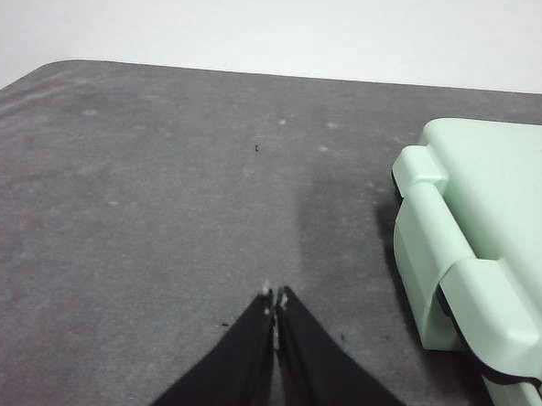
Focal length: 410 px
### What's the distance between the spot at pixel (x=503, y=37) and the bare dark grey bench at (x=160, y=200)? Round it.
It's about 24in.

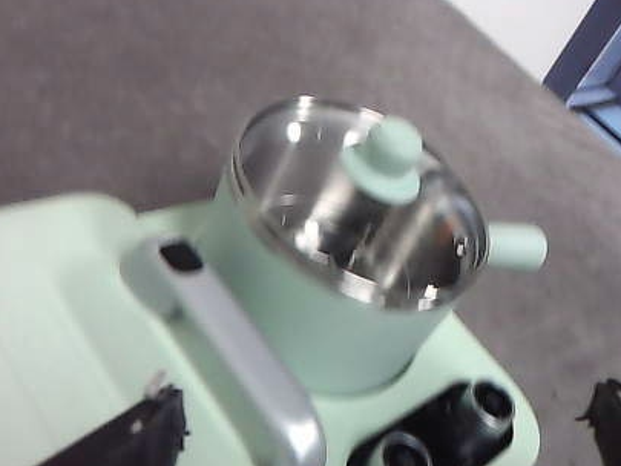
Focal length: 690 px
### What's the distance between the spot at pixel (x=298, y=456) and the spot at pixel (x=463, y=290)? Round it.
It's about 5in.

